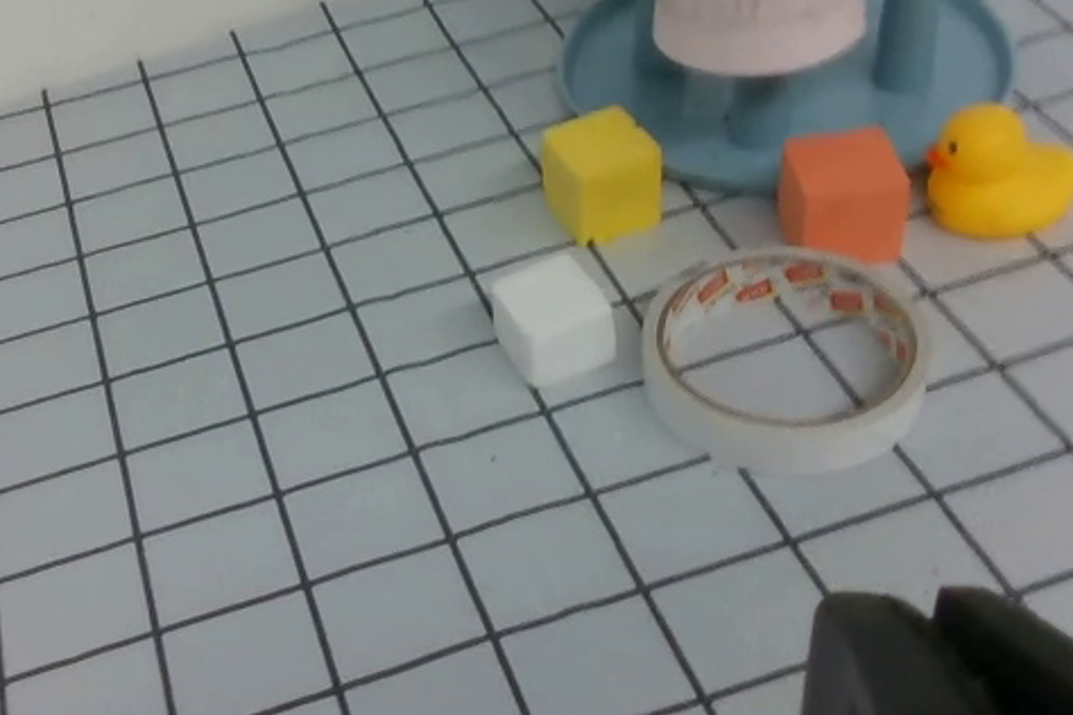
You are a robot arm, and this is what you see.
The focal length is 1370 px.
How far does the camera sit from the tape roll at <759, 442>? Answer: The camera is 429 mm from the tape roll at <759, 442>.
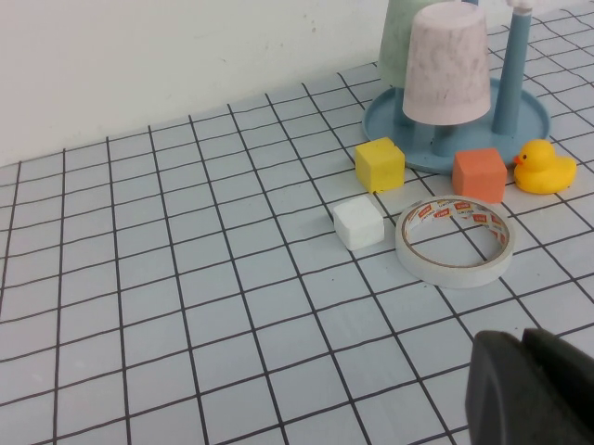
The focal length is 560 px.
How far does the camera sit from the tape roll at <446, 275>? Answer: The camera is 421 mm from the tape roll at <446, 275>.
